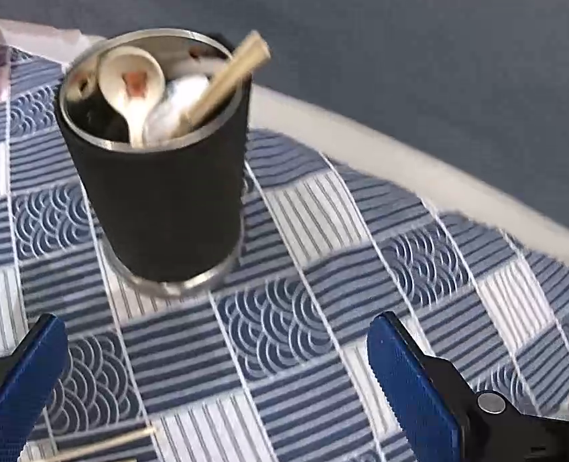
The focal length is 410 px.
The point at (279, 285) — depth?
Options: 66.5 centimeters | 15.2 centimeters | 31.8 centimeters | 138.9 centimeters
31.8 centimeters
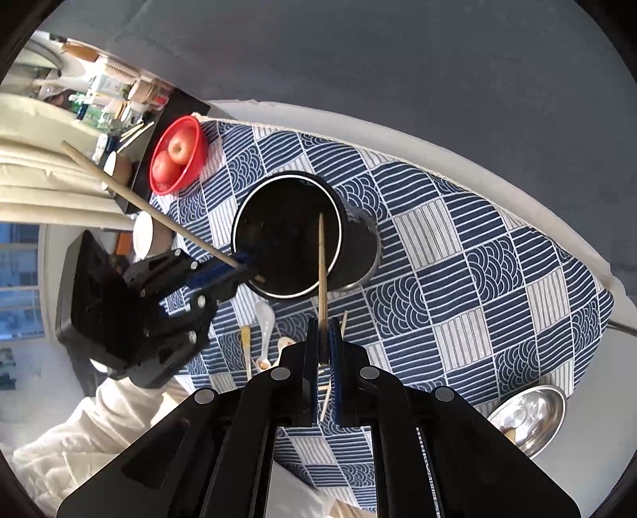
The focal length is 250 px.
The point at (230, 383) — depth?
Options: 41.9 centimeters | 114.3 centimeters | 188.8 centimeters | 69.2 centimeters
41.9 centimeters
